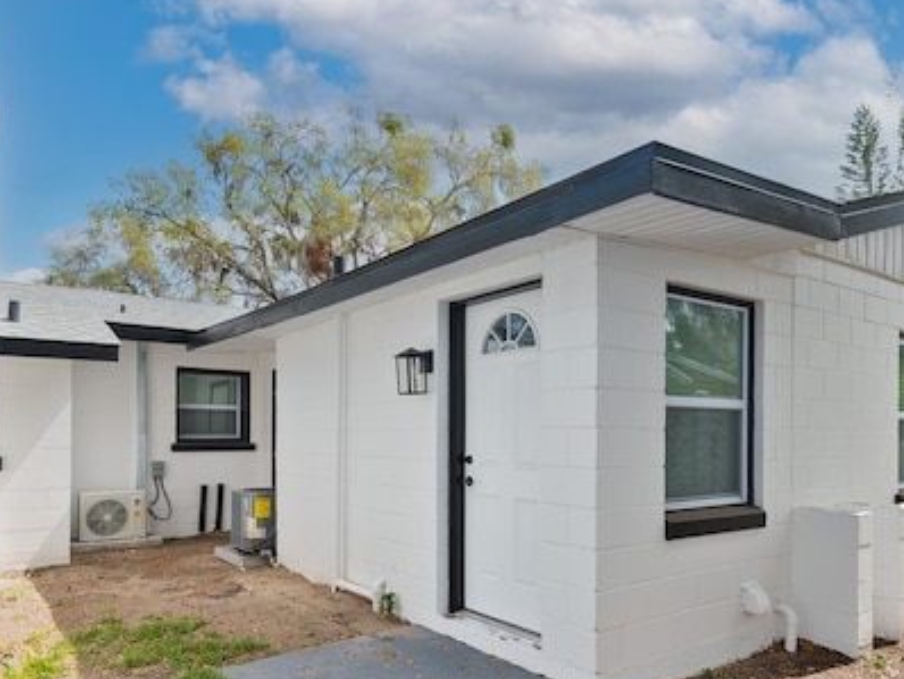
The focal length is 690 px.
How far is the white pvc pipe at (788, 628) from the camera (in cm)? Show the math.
Edges: (783, 603), (795, 652)
Real span ≈ 34.2 cm
Span in pixels = √((795 − 783)² + (652 − 603)²) = 50 px
Distance = focal length × real span / span in pixels = 690 × 34.2 / 50 = 472.0 cm
